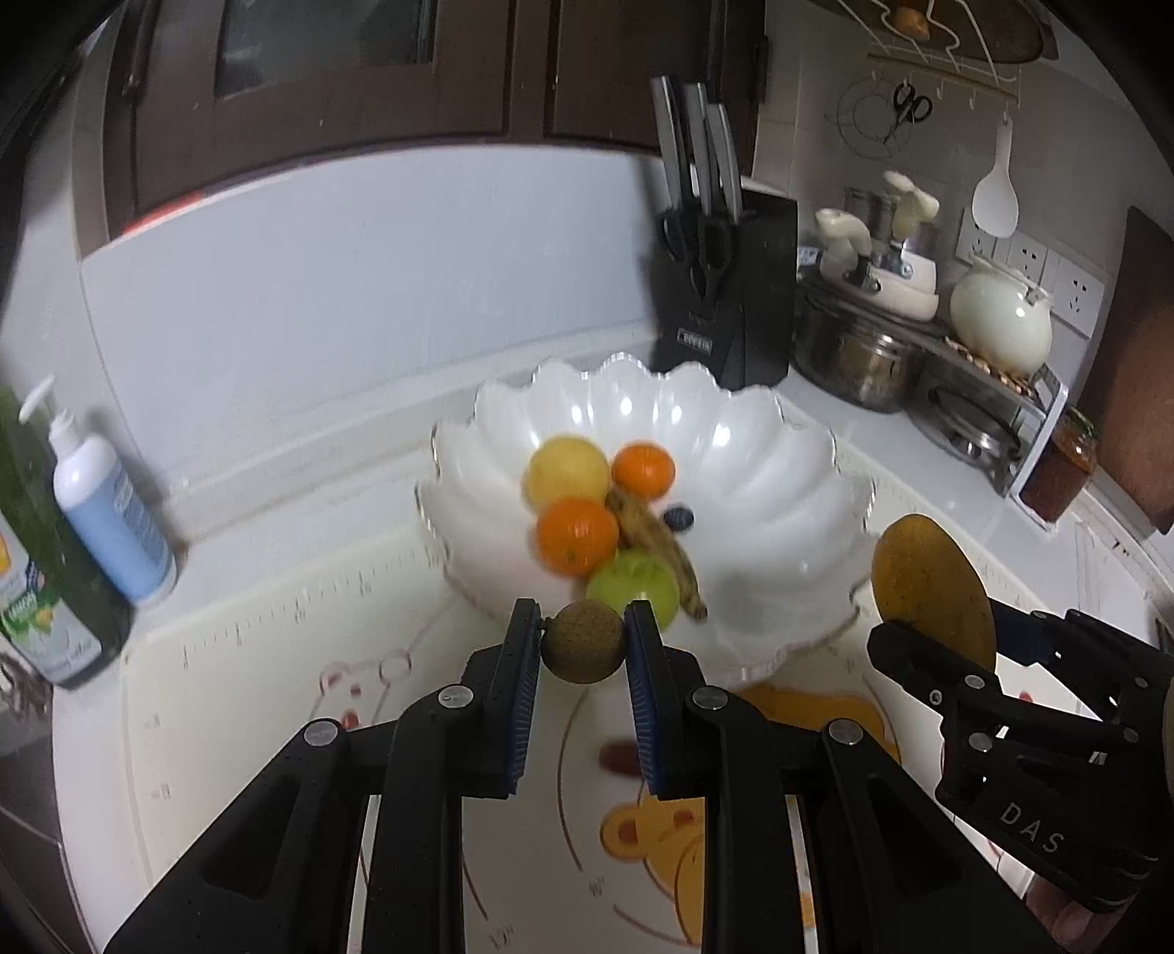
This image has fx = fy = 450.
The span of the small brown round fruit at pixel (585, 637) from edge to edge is 22 millimetres.
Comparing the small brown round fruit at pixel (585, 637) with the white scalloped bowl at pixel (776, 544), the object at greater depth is the white scalloped bowl.
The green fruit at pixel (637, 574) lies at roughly 219 millimetres from the camera.
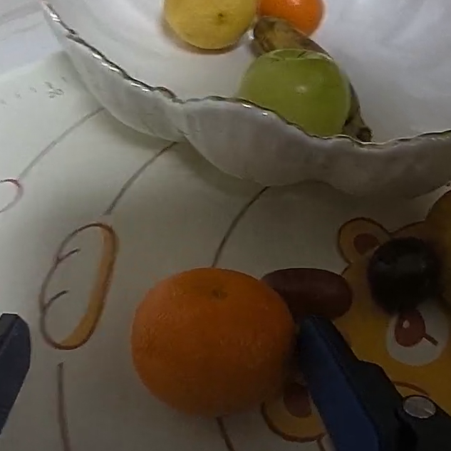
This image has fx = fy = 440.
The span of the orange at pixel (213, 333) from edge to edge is 44 millimetres.
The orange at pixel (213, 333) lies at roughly 107 millimetres from the camera.
